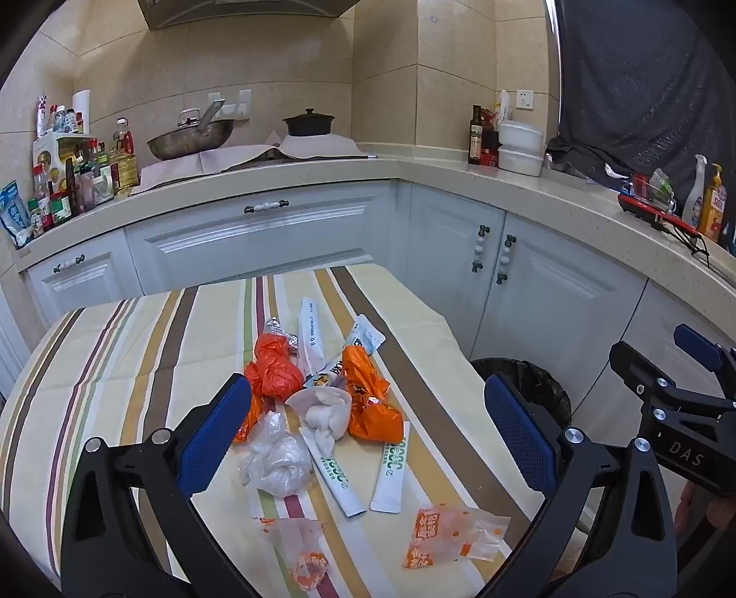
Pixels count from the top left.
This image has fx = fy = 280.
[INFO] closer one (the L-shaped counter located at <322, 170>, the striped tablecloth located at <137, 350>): the striped tablecloth
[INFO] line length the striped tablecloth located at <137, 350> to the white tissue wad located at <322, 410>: 31 cm
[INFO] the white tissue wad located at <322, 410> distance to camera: 22 cm
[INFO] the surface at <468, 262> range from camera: 69 cm
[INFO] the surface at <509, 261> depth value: 58 cm
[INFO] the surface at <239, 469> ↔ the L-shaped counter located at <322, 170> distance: 69 cm
